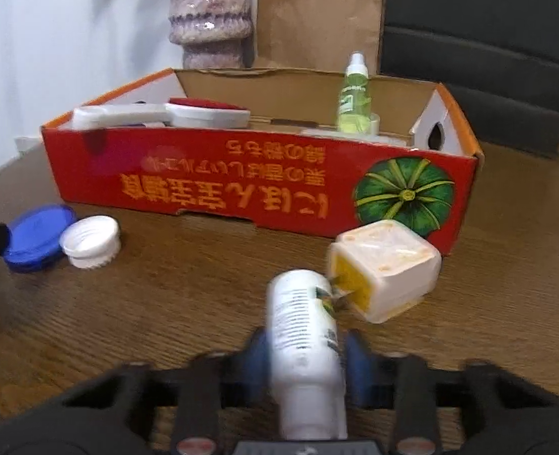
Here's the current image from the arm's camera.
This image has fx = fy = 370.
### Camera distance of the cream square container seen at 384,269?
168 millimetres from the camera.

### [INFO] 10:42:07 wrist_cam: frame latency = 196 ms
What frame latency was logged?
The logged frame latency was 196 ms.

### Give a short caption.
Gripper near a bottle and cardboard box

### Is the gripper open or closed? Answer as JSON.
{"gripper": "open"}

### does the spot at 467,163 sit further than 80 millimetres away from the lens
Yes.

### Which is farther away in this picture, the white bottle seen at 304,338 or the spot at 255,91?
The spot at 255,91 sits farther back.

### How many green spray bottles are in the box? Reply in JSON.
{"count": 1}

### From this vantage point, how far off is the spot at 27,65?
Maybe 860 millimetres.

